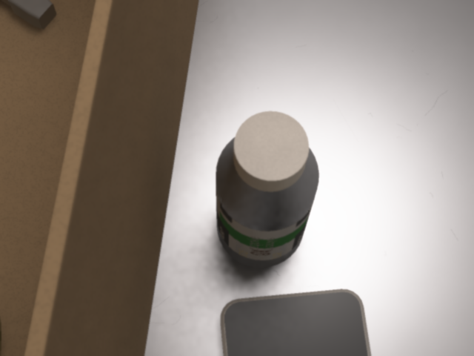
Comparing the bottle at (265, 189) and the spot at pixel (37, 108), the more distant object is the spot at pixel (37, 108).
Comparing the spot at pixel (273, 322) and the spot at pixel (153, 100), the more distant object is the spot at pixel (273, 322).
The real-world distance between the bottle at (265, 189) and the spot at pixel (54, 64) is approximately 0.178 metres.
